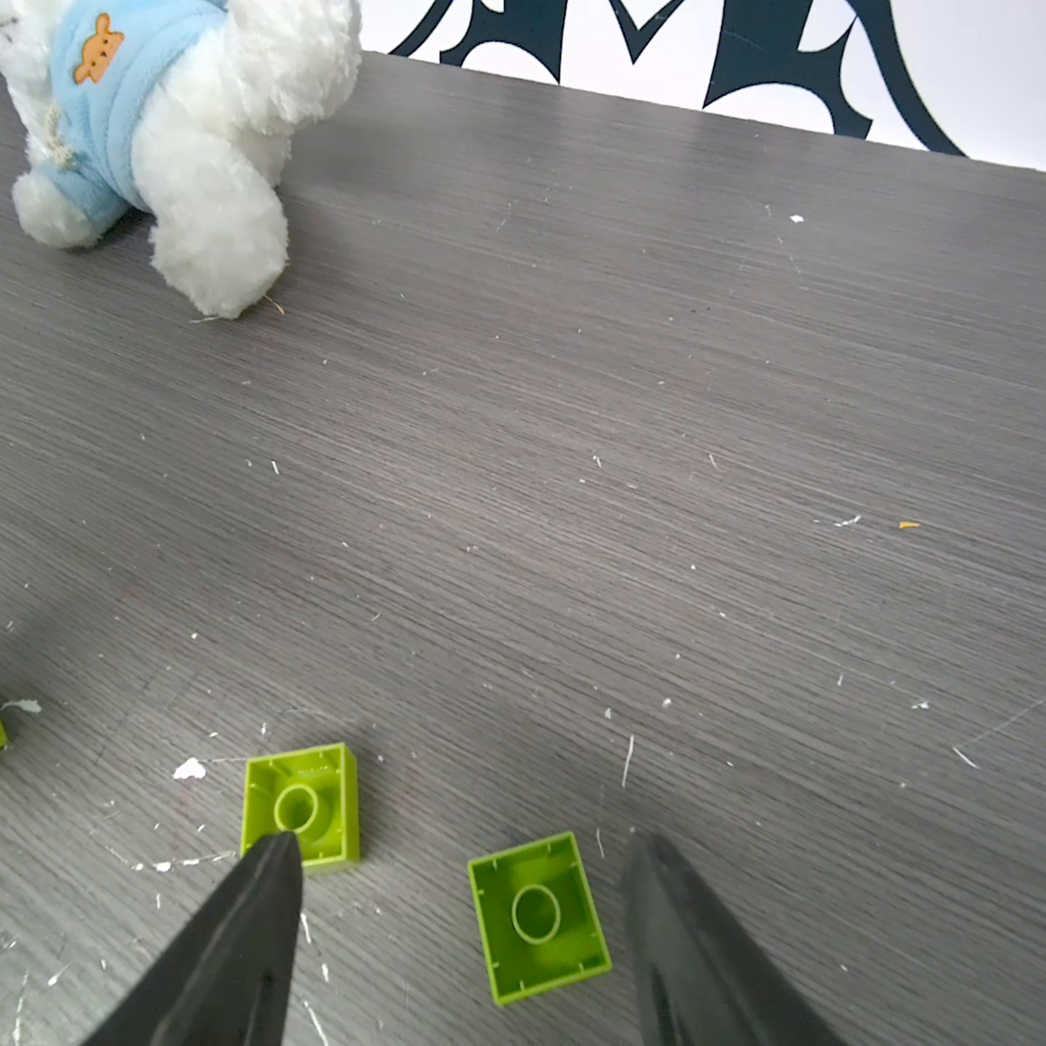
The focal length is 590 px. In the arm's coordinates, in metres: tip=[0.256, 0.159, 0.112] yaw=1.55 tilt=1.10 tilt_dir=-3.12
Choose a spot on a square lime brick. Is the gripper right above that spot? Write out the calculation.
Square lime brick: at (540, 927)
Going straight down, the gripper lands at: (503, 913)
Gap right in the image ≈ 0.009 m
Gap up in the image ≈ -0.003 m
Image right, in the arm's axes = (cos(yaw), sin(yaw)) = (cos(1.55), sin(1.55)) = (0.021, 1.000)
Image up, in the arm's axes = (-sin(yaw), cos(yaw)) = (-1.000, 0.021)
Move = gap right × image right + gap up × image up = 0.009 × (0.021, 1.000) + (-0.003) × (-1.000, 0.021) = (0.003, 0.009) m
New position = tip + move = (0.256, 0.159) + (0.003, 0.009) = (0.259, 0.168) m
Length of the move = √(0.003² + 0.009²) = 0.009 m
Lined up (within 0.02 m)? 0.009 < 0.02, so yes
